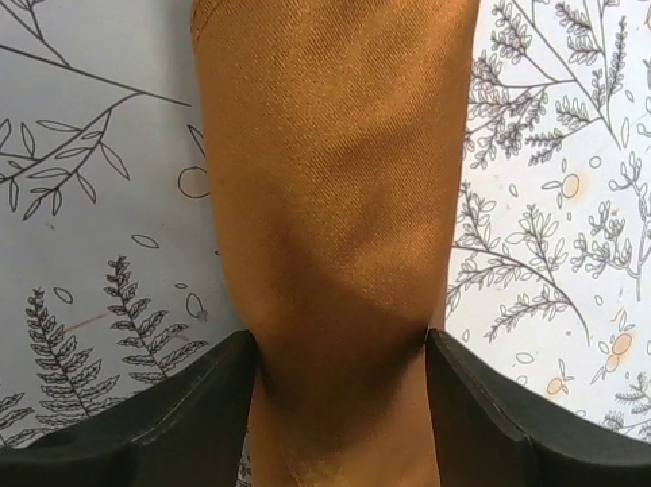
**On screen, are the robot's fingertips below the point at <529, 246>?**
Yes.

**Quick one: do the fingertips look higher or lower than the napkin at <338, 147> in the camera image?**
Lower.

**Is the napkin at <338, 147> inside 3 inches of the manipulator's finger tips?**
Yes.

